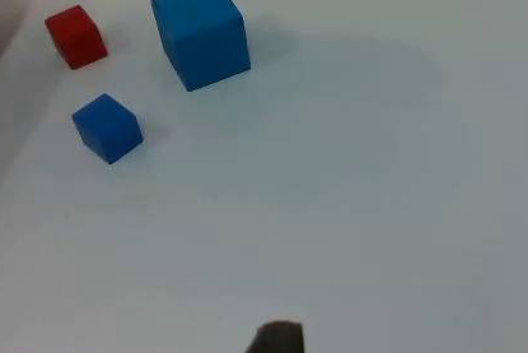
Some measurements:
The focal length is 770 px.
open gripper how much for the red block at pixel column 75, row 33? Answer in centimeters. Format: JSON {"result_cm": 3.1}
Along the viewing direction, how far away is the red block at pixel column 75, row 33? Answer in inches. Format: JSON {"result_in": 21.7}
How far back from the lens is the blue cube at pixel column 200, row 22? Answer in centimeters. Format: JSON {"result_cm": 51.7}
